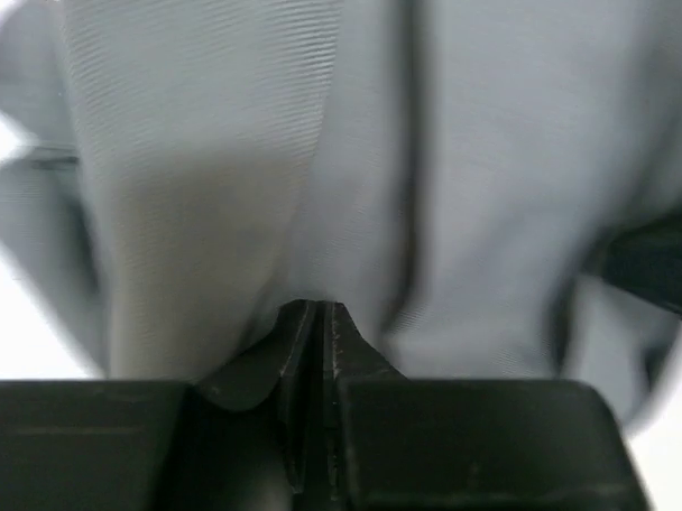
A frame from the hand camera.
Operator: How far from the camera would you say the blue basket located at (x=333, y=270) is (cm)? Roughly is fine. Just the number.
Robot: not visible
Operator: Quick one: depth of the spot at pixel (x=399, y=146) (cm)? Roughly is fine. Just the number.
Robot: 15
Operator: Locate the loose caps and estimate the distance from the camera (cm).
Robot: can't see any loose caps
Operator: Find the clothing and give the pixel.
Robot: (x=489, y=157)
